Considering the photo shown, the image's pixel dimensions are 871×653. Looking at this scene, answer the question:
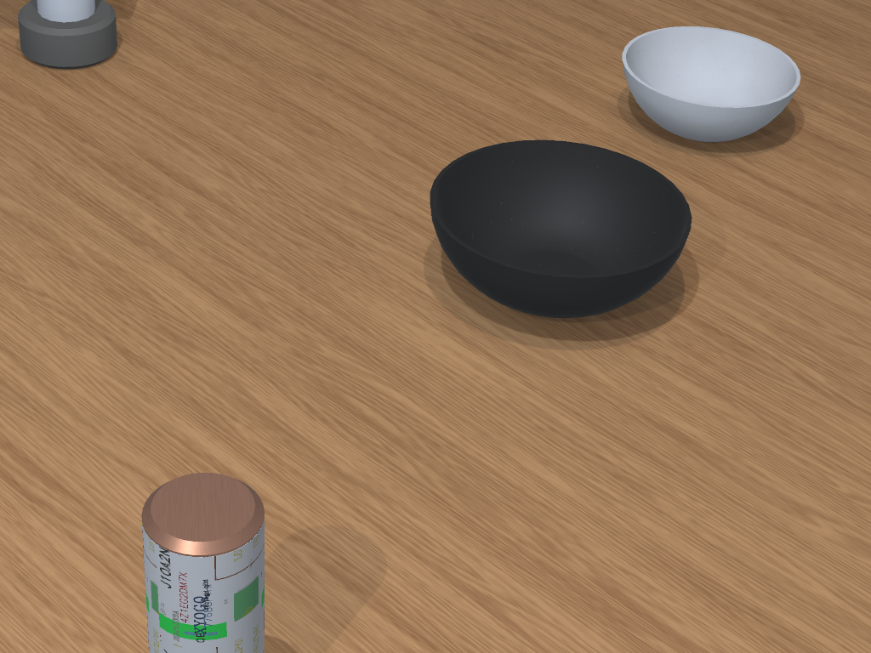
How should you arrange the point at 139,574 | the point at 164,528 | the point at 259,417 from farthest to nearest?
the point at 259,417 > the point at 139,574 > the point at 164,528

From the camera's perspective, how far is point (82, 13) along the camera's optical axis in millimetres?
1325

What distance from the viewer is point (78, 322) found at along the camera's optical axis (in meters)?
1.057

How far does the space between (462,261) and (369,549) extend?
226 mm

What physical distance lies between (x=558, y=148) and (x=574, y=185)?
0.029 meters

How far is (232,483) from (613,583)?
0.251 m

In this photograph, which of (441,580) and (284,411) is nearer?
(441,580)

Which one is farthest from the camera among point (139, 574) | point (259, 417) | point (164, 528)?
point (259, 417)

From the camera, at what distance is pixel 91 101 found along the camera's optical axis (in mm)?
1293

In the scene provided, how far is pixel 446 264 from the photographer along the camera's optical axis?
1137 mm

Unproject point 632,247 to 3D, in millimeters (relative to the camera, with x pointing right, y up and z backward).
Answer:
(134, 54, -1138)

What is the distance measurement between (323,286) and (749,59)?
446mm

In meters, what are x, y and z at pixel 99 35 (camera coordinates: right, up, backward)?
(-0.267, 0.231, -1.327)

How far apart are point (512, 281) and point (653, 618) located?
0.249m

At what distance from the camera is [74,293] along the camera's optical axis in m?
1.082

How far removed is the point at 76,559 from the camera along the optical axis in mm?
885

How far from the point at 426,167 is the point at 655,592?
0.454 metres

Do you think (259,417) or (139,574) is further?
(259,417)

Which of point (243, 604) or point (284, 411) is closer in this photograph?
point (243, 604)

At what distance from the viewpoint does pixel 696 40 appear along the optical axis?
135.3cm

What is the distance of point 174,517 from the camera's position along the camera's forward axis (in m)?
0.719

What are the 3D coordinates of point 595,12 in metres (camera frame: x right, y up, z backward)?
(0.142, 0.279, -1.482)

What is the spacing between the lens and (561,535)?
0.923 meters
